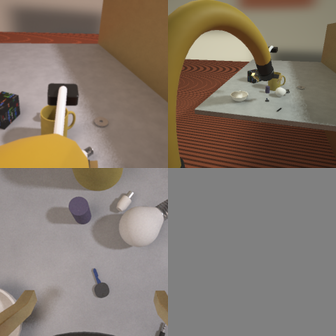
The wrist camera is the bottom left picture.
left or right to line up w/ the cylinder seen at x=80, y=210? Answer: Left, no doubt.
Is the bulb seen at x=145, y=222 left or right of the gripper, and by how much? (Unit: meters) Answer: 0.061 m right to line up with the bulb seen at x=145, y=222.
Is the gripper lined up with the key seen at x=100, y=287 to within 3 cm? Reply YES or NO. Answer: NO
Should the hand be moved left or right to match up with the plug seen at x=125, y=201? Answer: Right, as far as I can tell.
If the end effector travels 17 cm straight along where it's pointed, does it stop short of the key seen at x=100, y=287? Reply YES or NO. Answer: NO
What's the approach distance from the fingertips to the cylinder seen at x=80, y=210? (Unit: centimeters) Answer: That'd be 12.6 cm.
